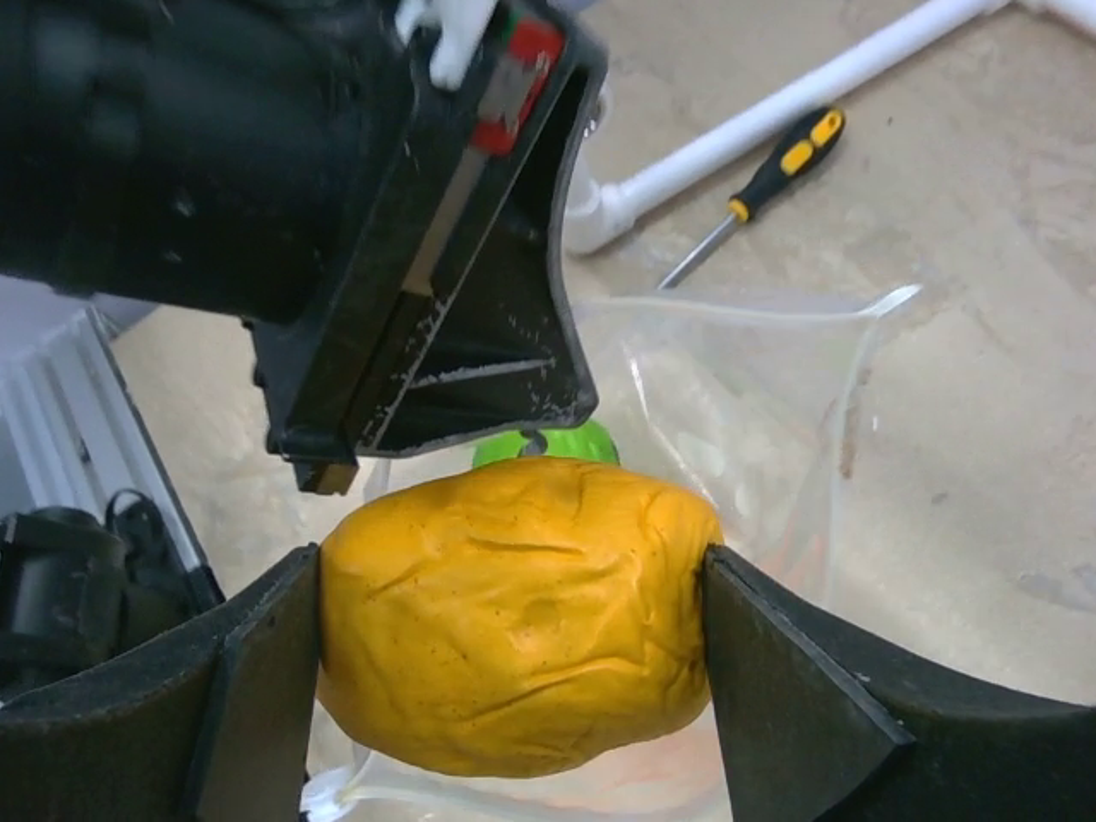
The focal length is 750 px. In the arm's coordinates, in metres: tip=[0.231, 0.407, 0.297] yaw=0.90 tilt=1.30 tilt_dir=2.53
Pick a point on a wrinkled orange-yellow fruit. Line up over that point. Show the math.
Wrinkled orange-yellow fruit: at (516, 637)
Where the gripper would land: (517, 552)
Error right in the image ≈ 0.005 m
Error up in the image ≈ -0.021 m
Image right, in the arm's axes = (cos(yaw), sin(yaw)) = (cos(0.90), sin(0.90)) = (0.622, 0.783)
Image up, in the arm's axes = (-sin(yaw), cos(yaw)) = (-0.783, 0.622)
Move = error right × image right + error up × image up = 0.005 × (0.622, 0.783) + (-0.021) × (-0.783, 0.622) = (0.020, -0.009) m
Target = tip + move = (0.231, 0.407) + (0.020, -0.009) = (0.251, 0.398) m
Length of the move = √(0.020² + (-0.009)²) = 0.022 m
Already lined up (within 0.02 m)? 0.022 ≥ 0.02, so no
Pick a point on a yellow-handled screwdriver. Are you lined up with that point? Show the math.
Yellow-handled screwdriver: at (809, 141)
Where the gripper would land: (517, 552)
Error right in the image ≈ 0.138 m
Error up in the image ≈ 0.341 m
Image right, in the arm's axes = (cos(yaw), sin(yaw)) = (cos(0.90), sin(0.90)) = (0.622, 0.783)
Image up, in the arm's axes = (-sin(yaw), cos(yaw)) = (-0.783, 0.622)
Move = error right × image right + error up × image up = 0.138 × (0.622, 0.783) + 0.341 × (-0.783, 0.622) = (-0.181, 0.320) m
Target = tip + move = (0.231, 0.407) + (-0.181, 0.320) = (0.050, 0.727) m
Length of the move = √((-0.181)² + 0.320²) = 0.368 m
Lined up (within 0.02 m)? 0.368 ≥ 0.02, so no
